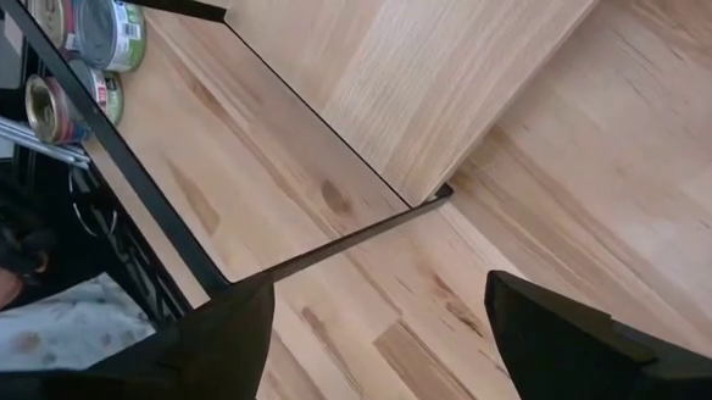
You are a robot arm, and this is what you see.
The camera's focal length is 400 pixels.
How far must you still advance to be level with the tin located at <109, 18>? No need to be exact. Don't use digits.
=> Thirty-four centimetres.
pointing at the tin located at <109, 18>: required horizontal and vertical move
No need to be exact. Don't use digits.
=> Twenty-five centimetres to the left, eleven centimetres up.
